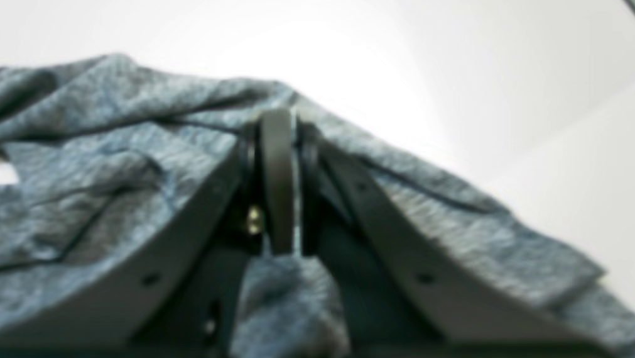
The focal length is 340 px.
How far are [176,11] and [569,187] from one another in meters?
0.218

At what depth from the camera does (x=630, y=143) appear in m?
0.183

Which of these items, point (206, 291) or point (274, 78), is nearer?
point (206, 291)

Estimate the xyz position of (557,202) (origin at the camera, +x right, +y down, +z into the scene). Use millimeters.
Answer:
(107, 10, 162)

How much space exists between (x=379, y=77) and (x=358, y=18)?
0.044 m

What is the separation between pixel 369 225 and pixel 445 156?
10.6cm

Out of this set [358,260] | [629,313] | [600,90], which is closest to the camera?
[358,260]

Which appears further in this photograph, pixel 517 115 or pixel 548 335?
pixel 517 115

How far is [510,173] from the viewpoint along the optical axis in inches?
6.50

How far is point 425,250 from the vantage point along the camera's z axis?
0.220 feet

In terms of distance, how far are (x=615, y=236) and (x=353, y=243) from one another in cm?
14.7

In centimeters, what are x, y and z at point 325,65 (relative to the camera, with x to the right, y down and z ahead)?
(0.4, -6.0, 18.0)

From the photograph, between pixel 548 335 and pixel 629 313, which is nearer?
pixel 548 335

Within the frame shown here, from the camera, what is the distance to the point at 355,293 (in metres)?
0.079

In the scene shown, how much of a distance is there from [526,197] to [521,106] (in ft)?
0.172

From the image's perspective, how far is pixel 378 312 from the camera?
6.9 cm

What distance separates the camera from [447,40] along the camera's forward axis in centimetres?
19.9

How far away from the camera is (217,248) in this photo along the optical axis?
0.072 m

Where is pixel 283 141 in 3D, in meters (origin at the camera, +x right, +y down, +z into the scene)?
(-0.010, -0.011, 0.099)

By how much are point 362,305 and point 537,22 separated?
22.4cm

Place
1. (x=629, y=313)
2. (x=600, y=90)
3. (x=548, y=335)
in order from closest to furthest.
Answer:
(x=548, y=335) < (x=629, y=313) < (x=600, y=90)

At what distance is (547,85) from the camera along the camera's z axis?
0.632 ft

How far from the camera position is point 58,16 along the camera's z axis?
0.564 ft
